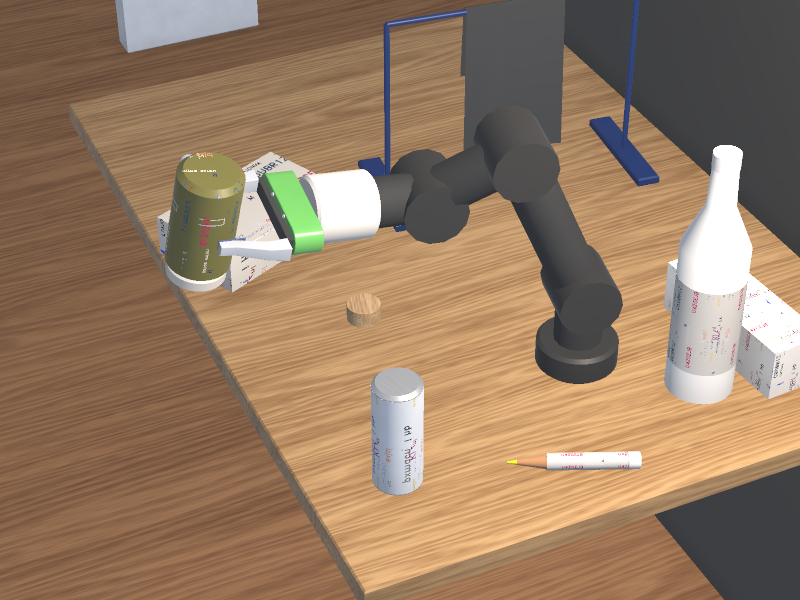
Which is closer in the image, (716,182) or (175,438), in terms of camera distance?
(716,182)

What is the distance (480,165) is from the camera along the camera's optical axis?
1.813 metres

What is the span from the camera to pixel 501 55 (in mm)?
2190

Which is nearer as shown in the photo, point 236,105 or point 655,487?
point 655,487

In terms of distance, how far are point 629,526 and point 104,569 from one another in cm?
79.4

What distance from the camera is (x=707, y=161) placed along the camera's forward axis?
2.308 m

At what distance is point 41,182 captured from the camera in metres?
3.470

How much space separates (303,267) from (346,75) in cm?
46.9

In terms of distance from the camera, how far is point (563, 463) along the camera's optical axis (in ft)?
6.059

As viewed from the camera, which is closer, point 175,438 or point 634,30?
point 634,30

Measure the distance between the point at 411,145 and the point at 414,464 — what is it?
68.0cm

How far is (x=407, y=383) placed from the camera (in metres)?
1.763

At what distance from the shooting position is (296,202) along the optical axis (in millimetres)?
1807

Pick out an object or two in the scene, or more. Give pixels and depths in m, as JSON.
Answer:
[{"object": "jar", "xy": [203, 220], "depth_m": 1.735}, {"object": "can", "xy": [397, 430], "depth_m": 1.770}]

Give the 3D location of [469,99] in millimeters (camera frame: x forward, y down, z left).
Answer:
(2218, -251, -87)

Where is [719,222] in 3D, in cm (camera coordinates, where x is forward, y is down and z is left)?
(182.2, -8.0, -32.9)

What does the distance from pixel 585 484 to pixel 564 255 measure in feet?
0.795

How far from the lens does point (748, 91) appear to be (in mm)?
2176
